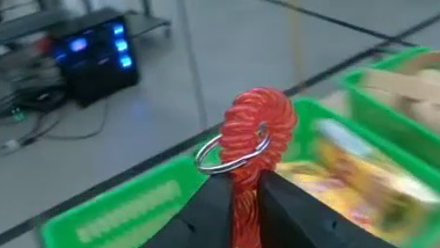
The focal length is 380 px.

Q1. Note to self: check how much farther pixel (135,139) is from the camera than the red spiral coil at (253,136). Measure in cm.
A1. How much farther pixel (135,139) is than the red spiral coil at (253,136) from the camera: 182 centimetres.

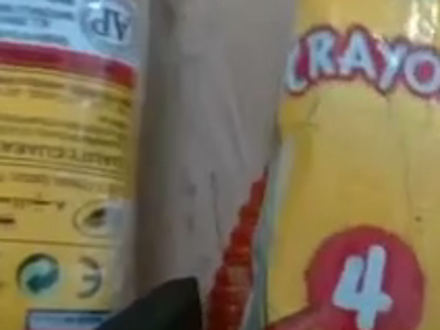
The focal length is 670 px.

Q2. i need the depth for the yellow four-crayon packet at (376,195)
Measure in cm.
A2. The camera is separated from the yellow four-crayon packet at (376,195) by 8 centimetres.

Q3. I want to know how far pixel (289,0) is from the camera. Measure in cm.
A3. In camera coordinates, pixel (289,0) has a depth of 12 centimetres.

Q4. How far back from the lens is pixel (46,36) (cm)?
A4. Pixel (46,36) lies at roughly 10 centimetres from the camera.

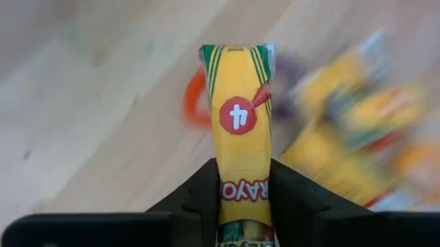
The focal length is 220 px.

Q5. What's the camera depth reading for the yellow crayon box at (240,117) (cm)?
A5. From the look of it, the yellow crayon box at (240,117) is 8 centimetres from the camera.

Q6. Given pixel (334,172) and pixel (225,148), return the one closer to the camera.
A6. Of pixel (225,148) and pixel (334,172), the one nearer the lens is pixel (225,148).

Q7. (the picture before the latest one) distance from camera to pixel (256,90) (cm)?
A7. The camera sees pixel (256,90) at a depth of 12 centimetres.

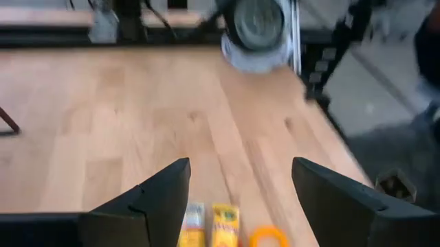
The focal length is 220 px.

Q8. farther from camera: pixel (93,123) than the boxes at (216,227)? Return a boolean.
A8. true

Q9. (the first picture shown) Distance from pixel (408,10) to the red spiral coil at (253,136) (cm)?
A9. The 3D distance between the red spiral coil at (253,136) and pixel (408,10) comes to 320 centimetres.

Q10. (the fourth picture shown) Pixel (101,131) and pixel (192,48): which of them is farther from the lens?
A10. As for pixel (101,131) and pixel (192,48), the farther away is pixel (192,48).

